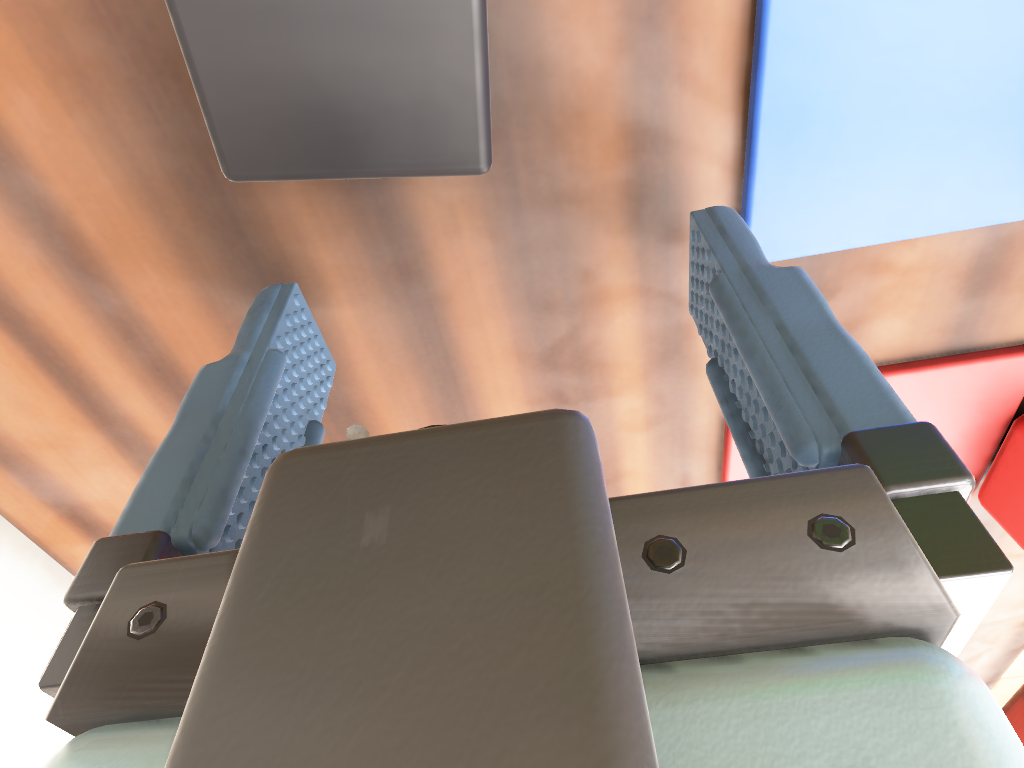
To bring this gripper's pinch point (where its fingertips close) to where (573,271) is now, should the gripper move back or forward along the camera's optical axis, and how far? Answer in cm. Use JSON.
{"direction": "forward", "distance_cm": 2.2}

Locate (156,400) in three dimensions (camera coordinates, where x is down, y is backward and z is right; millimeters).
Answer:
(5, -206, -118)

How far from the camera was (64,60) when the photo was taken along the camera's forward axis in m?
0.138

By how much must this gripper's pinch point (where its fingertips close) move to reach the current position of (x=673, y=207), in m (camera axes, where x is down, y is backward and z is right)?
(-0.025, -0.010, 0.047)

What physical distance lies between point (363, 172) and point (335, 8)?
0.103 feet

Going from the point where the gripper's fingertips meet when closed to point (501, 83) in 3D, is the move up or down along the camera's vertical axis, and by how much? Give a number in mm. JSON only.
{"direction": "up", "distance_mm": 47}

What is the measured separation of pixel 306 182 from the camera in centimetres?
15.8

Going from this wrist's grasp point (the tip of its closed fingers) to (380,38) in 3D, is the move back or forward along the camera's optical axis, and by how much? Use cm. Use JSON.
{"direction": "back", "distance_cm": 3.8}

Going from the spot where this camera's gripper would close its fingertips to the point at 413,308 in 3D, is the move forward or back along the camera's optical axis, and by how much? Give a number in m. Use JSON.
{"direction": "forward", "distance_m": 0.028}

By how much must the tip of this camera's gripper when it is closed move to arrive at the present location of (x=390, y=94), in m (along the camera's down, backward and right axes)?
(-0.036, 0.031, -0.021)

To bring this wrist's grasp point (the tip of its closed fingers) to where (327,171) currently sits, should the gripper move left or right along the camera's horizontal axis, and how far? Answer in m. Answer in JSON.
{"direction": "left", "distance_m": 0.037}

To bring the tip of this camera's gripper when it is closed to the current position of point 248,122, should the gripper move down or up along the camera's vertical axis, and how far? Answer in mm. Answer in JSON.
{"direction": "up", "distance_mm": 31}

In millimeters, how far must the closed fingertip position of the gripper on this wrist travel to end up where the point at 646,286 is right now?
51

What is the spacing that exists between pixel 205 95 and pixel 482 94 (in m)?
0.056

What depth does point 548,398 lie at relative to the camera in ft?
0.693

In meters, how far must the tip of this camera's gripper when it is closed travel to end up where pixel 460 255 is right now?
0.024

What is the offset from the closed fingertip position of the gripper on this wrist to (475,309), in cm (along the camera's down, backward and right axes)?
(0.0, -2.9, -0.7)

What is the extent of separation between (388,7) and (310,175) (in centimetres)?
3.8

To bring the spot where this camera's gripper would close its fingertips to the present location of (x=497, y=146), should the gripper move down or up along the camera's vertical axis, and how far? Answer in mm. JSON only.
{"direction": "up", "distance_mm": 36}

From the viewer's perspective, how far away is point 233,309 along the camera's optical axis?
18.3 cm
